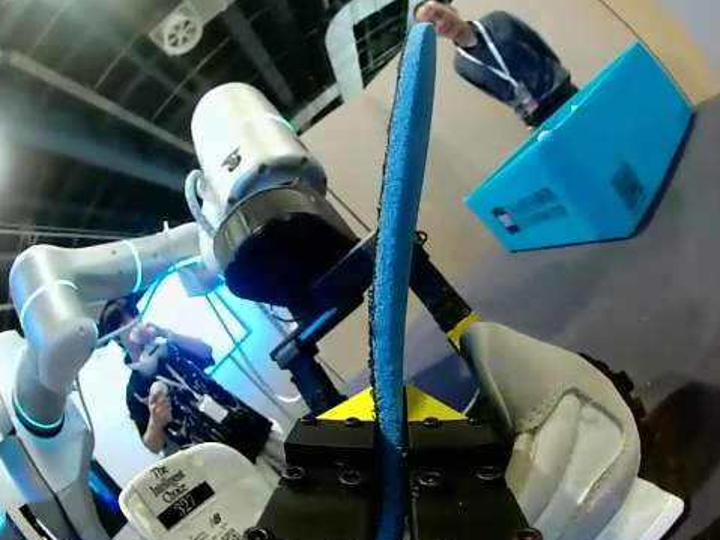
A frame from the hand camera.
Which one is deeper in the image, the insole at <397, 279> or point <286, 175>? I think point <286, 175>.
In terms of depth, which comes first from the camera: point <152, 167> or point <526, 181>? Point <526, 181> sits closer.
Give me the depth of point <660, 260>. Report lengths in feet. I'd estimate 0.6 feet.
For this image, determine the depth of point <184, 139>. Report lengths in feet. 14.3 feet, roughly.
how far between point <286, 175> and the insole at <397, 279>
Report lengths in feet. roughly 0.6 feet
